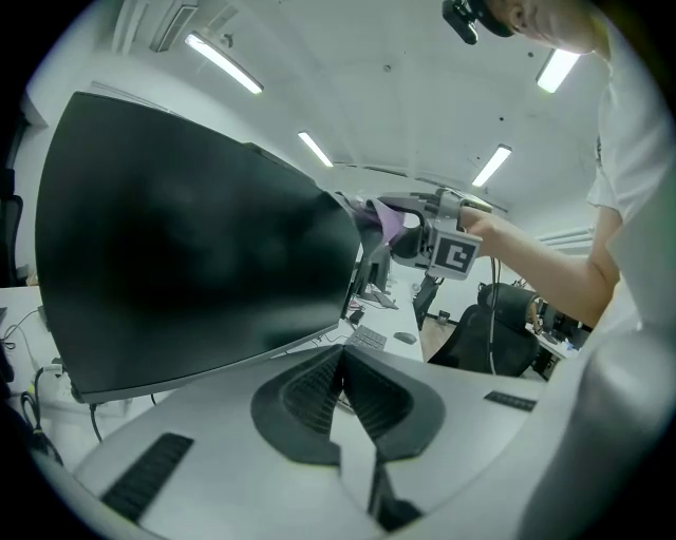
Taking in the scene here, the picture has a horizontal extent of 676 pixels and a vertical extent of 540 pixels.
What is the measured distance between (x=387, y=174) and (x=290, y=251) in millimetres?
4818

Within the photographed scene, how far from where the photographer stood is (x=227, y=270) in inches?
6.76

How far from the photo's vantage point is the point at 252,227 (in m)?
0.18

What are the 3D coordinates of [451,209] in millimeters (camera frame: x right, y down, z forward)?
(153, -81, 187)

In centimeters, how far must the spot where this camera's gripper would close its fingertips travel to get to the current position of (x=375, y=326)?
73.2

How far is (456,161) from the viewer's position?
2535mm

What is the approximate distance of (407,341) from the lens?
669mm

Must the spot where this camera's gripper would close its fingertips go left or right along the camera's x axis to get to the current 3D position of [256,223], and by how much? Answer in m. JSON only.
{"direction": "left", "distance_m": 0.116}

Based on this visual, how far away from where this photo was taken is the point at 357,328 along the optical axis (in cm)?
67.0

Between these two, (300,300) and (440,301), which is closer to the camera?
(300,300)

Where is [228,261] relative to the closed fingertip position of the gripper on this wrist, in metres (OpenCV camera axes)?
(-0.143, -0.061, 0.060)

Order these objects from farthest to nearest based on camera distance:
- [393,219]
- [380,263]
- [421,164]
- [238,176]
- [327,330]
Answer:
[421,164] > [380,263] > [327,330] > [393,219] > [238,176]

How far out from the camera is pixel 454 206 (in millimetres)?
186

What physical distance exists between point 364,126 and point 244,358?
3892 mm

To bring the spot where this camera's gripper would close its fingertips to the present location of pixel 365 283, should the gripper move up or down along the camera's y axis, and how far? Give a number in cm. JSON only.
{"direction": "down", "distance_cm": 7.1}

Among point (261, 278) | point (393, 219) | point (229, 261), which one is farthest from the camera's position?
point (393, 219)

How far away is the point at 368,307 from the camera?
1046 mm

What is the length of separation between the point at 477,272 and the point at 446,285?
0.90 m

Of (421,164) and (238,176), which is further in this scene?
(421,164)

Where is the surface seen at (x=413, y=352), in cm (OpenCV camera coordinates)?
(30.7, 36.0, 59.0)

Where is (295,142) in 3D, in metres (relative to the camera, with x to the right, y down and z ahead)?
(-1.030, -2.843, 3.001)

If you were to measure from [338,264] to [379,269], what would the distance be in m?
0.85

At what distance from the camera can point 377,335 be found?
65.4 centimetres

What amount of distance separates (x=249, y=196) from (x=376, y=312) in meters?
0.95

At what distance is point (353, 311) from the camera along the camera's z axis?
91.5cm

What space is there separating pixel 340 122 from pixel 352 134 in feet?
1.47

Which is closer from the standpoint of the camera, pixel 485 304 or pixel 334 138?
pixel 485 304
